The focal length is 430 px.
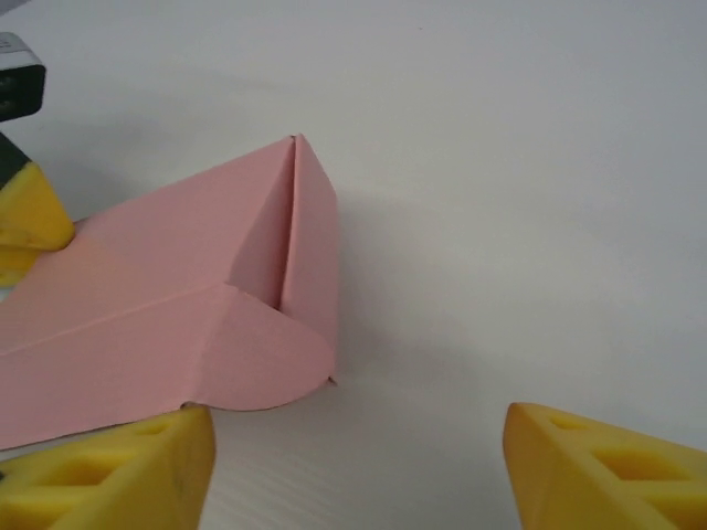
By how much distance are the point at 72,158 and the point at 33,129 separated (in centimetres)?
7.7

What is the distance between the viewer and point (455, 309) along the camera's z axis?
22.5 cm

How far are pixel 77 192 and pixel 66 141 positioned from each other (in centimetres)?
7.9

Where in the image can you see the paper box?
[166, 287]

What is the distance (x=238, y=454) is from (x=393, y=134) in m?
0.24

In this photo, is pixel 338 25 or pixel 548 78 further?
pixel 338 25

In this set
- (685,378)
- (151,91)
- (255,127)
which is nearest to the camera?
(685,378)

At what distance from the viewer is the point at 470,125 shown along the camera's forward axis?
32.0 cm

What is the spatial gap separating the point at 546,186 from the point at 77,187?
337mm

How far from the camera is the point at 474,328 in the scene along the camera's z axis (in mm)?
217

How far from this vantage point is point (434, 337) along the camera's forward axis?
8.55 inches

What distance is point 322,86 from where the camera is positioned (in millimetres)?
376

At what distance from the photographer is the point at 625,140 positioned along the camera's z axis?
0.29 metres

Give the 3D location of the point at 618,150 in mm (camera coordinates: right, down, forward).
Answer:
(175, -76, 286)

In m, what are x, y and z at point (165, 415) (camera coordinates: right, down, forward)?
(-0.038, 0.030, 0.086)

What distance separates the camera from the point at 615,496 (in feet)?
0.19

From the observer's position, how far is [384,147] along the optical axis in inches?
12.40

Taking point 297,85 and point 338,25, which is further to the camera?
point 338,25
